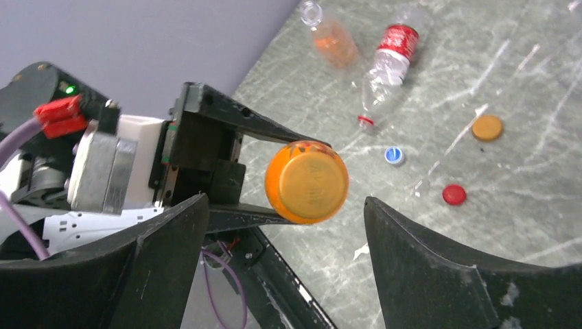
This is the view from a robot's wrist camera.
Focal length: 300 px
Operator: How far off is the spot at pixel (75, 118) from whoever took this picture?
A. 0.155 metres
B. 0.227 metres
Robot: A
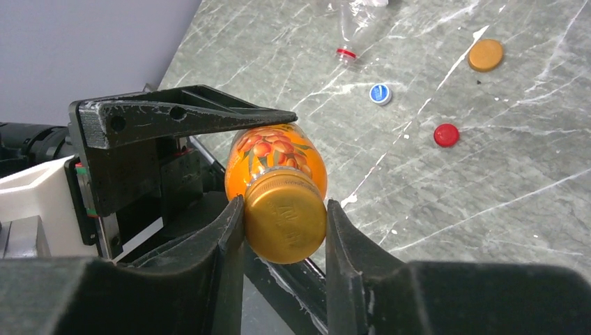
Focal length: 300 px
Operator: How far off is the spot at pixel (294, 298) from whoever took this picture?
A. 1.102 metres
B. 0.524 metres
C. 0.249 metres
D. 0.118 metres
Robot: B
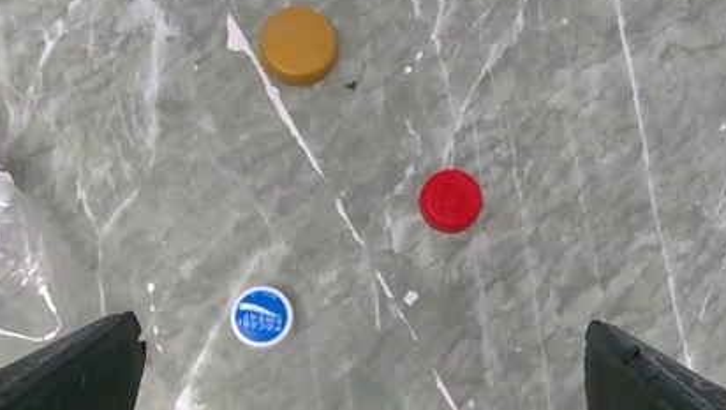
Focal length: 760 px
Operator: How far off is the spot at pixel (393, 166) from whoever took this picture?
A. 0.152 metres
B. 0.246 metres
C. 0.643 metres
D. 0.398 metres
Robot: D
